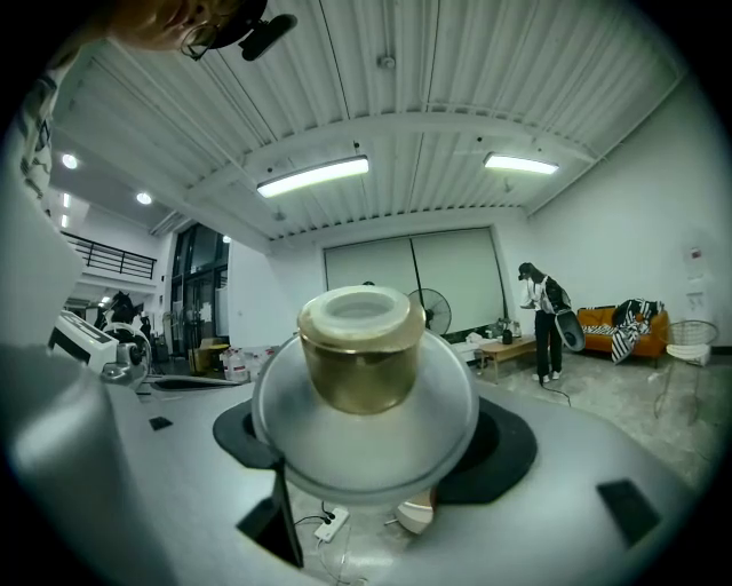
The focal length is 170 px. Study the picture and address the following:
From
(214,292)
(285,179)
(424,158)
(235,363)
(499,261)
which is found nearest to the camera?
(285,179)

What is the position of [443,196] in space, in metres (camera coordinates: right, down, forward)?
(1.225, -1.612, 2.523)

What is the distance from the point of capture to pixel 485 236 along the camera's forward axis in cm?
307.3

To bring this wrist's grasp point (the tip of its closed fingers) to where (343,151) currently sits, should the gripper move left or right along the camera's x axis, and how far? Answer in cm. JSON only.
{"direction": "left", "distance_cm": 26.9}

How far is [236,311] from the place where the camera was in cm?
319.3

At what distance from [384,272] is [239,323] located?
3212 millimetres

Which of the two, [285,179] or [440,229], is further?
[440,229]

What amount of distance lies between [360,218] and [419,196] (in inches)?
43.20

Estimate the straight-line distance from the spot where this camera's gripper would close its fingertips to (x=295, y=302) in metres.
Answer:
3.294

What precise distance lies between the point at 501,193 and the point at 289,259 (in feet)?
13.641

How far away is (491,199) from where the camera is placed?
8.548 feet

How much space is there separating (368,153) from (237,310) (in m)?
3.772

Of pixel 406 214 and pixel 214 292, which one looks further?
pixel 214 292

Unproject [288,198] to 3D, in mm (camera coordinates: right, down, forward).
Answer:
(-1141, -1348, 2149)

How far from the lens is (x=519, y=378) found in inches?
67.80

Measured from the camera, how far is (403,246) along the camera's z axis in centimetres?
320.5

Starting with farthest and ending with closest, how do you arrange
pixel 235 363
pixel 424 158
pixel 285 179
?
pixel 235 363 > pixel 424 158 > pixel 285 179

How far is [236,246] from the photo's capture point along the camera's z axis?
338.1 centimetres

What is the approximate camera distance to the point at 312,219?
2.801 m

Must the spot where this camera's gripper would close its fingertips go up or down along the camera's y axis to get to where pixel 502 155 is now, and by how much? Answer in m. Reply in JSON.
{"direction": "up", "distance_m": 1.459}

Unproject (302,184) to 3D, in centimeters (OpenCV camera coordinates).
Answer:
(-67.6, -110.3, 152.5)

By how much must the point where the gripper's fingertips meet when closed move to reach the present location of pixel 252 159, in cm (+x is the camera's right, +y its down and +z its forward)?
(-115.1, -137.9, 115.7)

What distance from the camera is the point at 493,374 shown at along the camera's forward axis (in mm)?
2080

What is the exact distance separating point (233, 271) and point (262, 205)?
205.9cm

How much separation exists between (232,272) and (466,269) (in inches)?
194.93

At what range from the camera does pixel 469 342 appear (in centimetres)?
278.1

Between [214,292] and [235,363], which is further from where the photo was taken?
[214,292]
